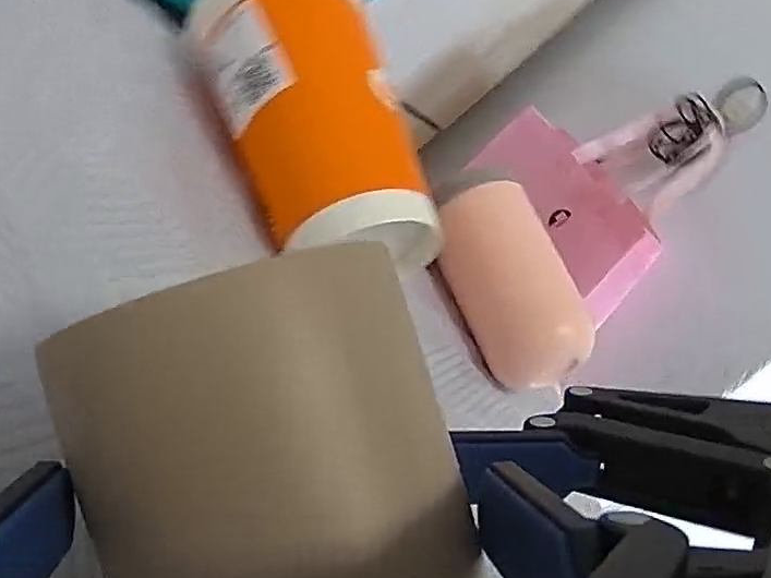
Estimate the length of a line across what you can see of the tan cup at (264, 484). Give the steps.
Physical size ~ 6.4 cm
Edge pixels: (91, 539), (446, 428)
Size in pixels = sqrt((446 - 91)**2 + (539 - 428)**2) = 372 px
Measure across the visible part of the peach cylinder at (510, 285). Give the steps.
Physical size ~ 6.1 cm
Edge pixels: (458, 314), (561, 258)
Size in pixels = sqrt((561 - 458)**2 + (314 - 258)**2) = 117 px
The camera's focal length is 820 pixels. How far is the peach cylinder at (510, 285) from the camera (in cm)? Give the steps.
Distance from the camera = focal length * physical size / size in pixels = 820 * 6.1 / 117 = 42.8 cm
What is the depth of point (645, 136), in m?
0.977
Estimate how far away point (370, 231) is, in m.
0.291
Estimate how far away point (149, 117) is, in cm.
31.8
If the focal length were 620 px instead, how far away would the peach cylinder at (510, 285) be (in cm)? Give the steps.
Distance from the camera = focal length * physical size / size in pixels = 620 * 6.1 / 117 = 32.3 cm
